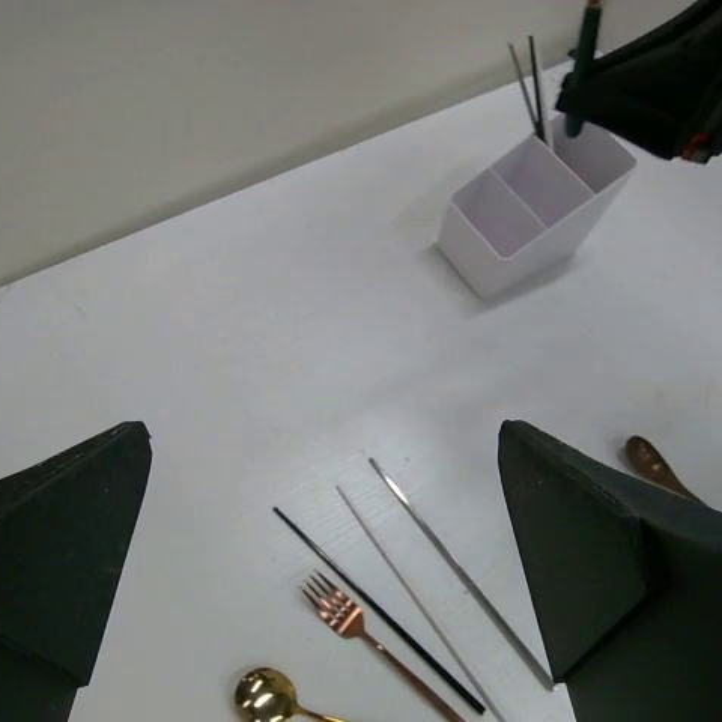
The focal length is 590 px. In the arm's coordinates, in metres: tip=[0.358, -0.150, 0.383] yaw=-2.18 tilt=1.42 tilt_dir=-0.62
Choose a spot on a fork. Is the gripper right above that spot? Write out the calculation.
Fork: pixel (333, 605)
Going straight down, the gripper lands at: (299, 622)
Gap right in the image ≈ 0.026 m
Gap up in the image ≈ 0.012 m
Image right, in the arm's axes = (cos(yaw), sin(yaw)) = (cos(-2.18), sin(-2.18)) = (-0.572, -0.820)
Image up, in the arm's axes = (-sin(yaw), cos(yaw)) = (0.820, -0.572)
Move = gap right · image right + gap up · image up = 0.026 · (-0.572, -0.820) + 0.012 · (0.820, -0.572) = (-0.005, -0.028) m
Target = tip + move = (0.358, -0.150) + (-0.005, -0.028) = (0.353, -0.178) m
Length of the move = √((-0.005)² + (-0.028)²) = 0.028 m
Lined up (within 0.02 m)? 0.028 ≥ 0.02, so no
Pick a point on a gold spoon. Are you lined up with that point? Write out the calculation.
Gold spoon: pixel (266, 698)
Going straight down, the gripper lands at: (299, 622)
Gap right in the image ≈ -0.023 m
Gap up in the image ≈ -0.055 m
Image right, in the arm's axes = (cos(yaw), sin(yaw)) = (cos(-2.18), sin(-2.18)) = (-0.572, -0.820)
Image up, in the arm's axes = (-sin(yaw), cos(yaw)) = (0.820, -0.572)
Move = gap right · image right + gap up · image up = -0.023 · (-0.572, -0.820) + (-0.055) · (0.820, -0.572) = (-0.032, 0.050) m
Target = tip + move = (0.358, -0.150) + (-0.032, 0.050) = (0.326, -0.100) m
Length of the move = √((-0.032)² + 0.050²) = 0.059 m
Lined up (within 0.02 m)? 0.059 ≥ 0.02, so no
